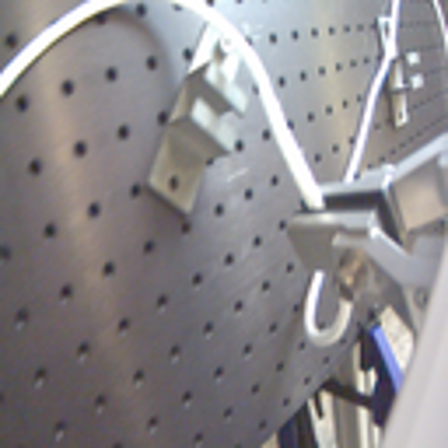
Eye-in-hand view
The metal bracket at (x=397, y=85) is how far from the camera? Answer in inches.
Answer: 13.7 inches
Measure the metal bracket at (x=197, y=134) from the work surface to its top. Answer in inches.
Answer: 1.1 inches
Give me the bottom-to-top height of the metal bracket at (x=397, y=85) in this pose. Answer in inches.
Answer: 1.1 inches
